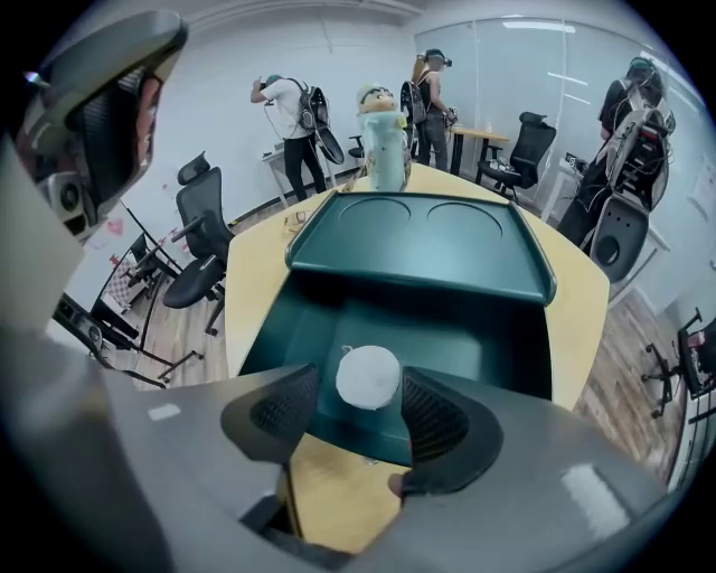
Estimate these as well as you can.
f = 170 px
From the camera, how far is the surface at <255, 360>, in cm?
11.3 centimeters.
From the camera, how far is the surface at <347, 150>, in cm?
216.2 centimeters.
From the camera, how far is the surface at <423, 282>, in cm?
12.2 centimeters.
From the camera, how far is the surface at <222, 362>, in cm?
83.6 centimeters.
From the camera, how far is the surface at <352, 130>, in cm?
196.0 centimeters.
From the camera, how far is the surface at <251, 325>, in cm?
19.2 centimeters.
